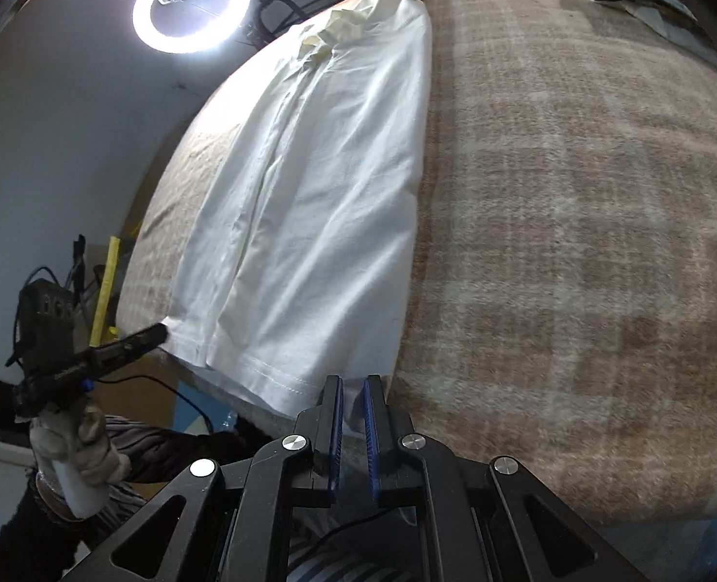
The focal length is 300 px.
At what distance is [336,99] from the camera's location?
186 mm

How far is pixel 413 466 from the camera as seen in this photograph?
6.8 centimetres

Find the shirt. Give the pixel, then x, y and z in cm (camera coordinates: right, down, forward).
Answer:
(309, 179), at (-3.0, -6.9, 17.3)

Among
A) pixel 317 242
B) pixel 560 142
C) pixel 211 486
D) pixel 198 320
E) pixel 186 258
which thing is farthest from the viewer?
pixel 186 258

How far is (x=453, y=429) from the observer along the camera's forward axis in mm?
96

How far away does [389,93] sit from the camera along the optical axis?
155mm

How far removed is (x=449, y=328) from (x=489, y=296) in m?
0.019

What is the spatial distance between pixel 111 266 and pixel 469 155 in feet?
2.835

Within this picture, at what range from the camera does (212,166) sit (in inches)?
11.73

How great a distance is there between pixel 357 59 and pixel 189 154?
36.0cm

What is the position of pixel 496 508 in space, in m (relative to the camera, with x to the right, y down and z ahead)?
(0.033, 0.051, 0.051)

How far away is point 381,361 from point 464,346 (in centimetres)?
3.3

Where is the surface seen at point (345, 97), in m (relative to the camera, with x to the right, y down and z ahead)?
(-0.009, -0.139, 0.182)

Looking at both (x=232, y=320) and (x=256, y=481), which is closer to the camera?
(x=256, y=481)

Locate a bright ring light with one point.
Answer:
(191,14)

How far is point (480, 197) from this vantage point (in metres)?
0.116

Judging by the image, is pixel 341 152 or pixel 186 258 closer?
pixel 341 152

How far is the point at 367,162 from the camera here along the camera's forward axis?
0.480 ft

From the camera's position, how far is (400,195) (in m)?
0.124
